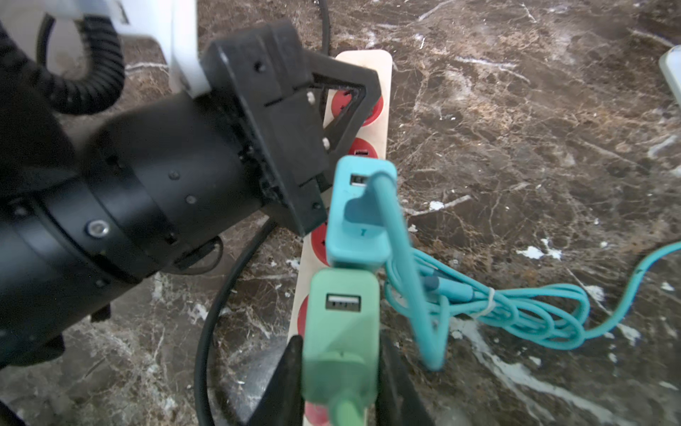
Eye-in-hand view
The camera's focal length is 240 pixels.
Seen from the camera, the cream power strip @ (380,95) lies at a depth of 153 mm.
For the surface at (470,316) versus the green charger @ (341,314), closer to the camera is the green charger @ (341,314).
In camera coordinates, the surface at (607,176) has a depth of 158 mm.
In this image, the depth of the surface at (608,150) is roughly 163 mm.
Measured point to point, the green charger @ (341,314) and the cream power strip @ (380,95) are 128 mm apart.
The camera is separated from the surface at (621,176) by 156 mm.
